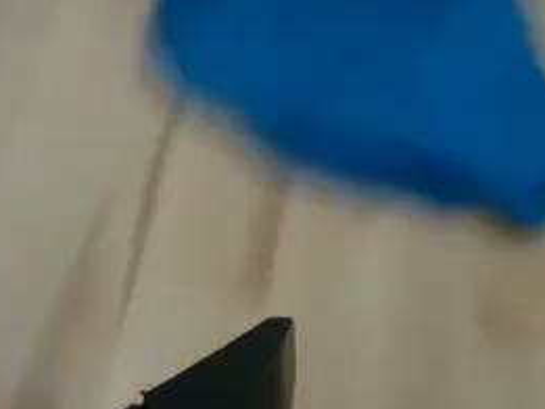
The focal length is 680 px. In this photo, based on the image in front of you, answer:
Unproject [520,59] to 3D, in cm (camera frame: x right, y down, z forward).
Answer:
(12.2, -7.1, 31.9)

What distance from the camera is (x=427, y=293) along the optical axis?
0.26m

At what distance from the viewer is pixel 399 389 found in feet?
0.78

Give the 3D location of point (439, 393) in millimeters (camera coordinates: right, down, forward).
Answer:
(63, 71, 244)

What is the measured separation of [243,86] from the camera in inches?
9.91

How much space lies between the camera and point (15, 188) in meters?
0.21

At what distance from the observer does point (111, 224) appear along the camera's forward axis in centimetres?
21.7

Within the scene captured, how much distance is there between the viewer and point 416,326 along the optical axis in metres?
0.25

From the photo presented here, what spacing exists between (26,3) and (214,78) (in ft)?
0.20

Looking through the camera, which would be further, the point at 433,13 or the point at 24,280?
the point at 433,13

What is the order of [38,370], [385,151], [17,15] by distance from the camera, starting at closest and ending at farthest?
[38,370], [17,15], [385,151]

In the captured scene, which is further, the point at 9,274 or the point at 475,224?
the point at 475,224

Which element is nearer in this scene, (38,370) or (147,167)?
(38,370)

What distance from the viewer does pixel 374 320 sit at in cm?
24.3

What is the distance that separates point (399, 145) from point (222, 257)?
0.09 m

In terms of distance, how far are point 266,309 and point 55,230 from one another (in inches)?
2.72

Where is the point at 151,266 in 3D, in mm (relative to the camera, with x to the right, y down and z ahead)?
(-36, 19, 218)

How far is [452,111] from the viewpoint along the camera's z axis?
29.1 centimetres

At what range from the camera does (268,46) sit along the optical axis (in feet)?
0.86

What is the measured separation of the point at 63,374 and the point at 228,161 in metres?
0.09

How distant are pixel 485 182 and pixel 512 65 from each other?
70 mm

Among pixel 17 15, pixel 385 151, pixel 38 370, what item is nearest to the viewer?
pixel 38 370

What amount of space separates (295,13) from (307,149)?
58 mm
